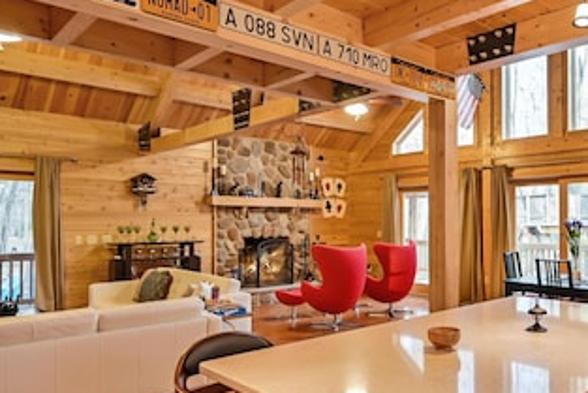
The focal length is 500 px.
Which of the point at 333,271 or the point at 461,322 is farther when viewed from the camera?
the point at 333,271

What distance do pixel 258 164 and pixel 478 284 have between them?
4464mm

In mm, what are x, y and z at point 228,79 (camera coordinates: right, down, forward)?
(-397, -773, 3486)

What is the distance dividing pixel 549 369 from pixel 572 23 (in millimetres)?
1963

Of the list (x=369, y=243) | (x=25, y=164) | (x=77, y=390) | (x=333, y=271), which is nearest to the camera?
(x=77, y=390)

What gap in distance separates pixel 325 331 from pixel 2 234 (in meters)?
4.54

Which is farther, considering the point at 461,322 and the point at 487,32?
the point at 487,32

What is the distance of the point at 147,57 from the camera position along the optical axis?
3.11 m

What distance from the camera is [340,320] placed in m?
6.70

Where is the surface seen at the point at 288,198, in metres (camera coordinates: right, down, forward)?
(-0.01, 0.05, 9.48)

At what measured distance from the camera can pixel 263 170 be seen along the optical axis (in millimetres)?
9442

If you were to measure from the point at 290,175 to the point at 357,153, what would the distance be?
159 cm

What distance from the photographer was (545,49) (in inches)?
107

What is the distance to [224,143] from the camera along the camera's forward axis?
9080mm

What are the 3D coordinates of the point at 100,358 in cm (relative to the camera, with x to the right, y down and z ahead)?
(-128, 112, 369)

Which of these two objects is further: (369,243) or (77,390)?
(369,243)

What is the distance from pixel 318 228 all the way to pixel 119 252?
12.4 feet

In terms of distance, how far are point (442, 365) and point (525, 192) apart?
661 cm

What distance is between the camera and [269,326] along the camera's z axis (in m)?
6.62

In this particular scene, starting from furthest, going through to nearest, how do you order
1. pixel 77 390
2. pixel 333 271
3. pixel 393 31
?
pixel 333 271 > pixel 77 390 > pixel 393 31

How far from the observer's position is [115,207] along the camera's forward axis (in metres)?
8.08

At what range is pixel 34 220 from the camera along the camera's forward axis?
291 inches

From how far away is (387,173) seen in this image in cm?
943
